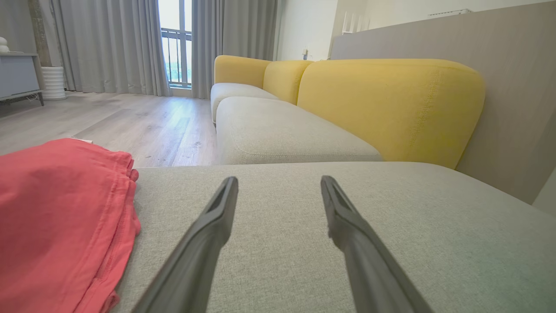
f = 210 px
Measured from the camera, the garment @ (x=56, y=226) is 17.8 centimeters away.
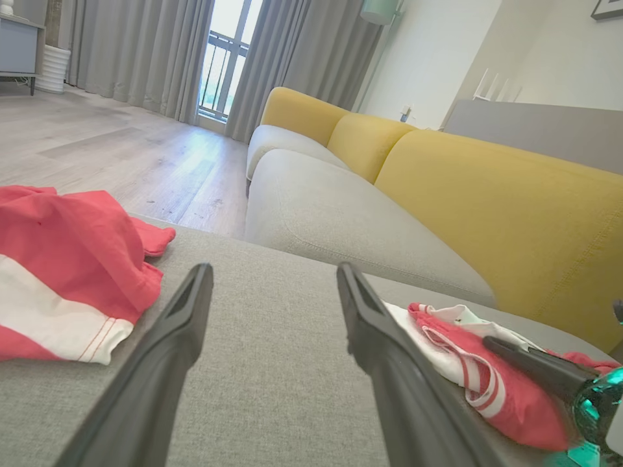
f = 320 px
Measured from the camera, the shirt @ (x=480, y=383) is 26.9 centimeters away.
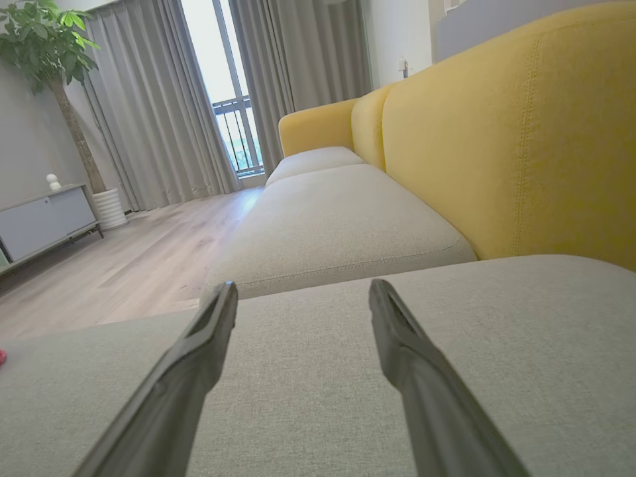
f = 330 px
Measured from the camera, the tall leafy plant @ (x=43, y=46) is 258.4 centimeters away.
